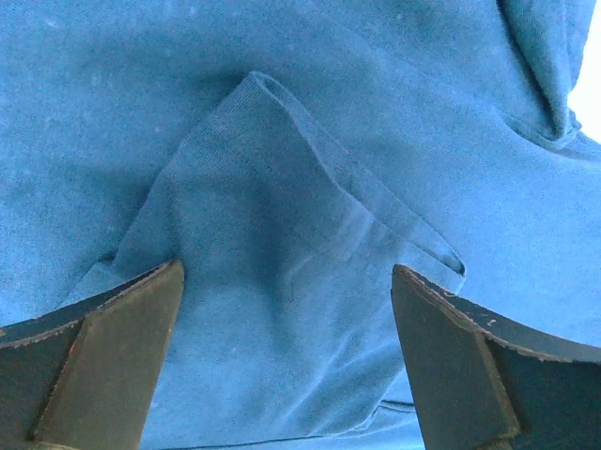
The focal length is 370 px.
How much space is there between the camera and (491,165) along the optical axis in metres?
0.180

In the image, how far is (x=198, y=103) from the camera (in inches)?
4.90

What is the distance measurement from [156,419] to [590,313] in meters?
0.312

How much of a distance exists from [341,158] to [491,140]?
7.8cm

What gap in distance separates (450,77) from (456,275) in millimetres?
105

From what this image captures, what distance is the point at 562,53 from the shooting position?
0.496 feet

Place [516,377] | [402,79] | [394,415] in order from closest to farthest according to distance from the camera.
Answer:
[516,377] < [402,79] < [394,415]

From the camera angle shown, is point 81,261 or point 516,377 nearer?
point 516,377

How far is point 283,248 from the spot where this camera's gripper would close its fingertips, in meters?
0.011

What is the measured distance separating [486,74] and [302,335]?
14.4 centimetres

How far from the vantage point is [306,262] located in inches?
6.42

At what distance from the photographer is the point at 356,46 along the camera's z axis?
133 millimetres

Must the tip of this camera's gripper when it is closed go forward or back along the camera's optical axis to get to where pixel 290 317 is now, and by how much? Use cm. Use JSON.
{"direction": "forward", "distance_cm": 2.4}

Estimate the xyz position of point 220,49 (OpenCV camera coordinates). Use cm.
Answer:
(-2.5, -5.7, 11.7)

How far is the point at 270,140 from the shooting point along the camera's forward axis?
0.444 ft

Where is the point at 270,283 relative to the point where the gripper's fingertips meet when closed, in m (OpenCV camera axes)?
(-0.007, 0.007, 0.013)

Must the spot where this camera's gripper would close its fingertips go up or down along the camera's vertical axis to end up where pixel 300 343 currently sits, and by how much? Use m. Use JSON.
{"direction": "down", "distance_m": 0.040}

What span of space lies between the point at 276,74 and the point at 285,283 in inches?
3.41

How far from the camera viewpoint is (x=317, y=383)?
202 millimetres

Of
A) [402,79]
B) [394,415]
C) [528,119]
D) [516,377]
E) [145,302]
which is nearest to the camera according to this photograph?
[516,377]

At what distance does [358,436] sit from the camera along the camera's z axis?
0.791ft

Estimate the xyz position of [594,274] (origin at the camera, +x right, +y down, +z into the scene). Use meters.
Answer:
(0.208, 0.033, 0.255)

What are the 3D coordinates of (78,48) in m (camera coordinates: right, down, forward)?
(-0.066, -0.053, 0.108)

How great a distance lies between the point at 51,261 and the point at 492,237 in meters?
0.211

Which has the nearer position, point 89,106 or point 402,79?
point 89,106

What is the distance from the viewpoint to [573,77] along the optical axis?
0.544 ft

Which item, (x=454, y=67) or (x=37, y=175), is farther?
(x=454, y=67)
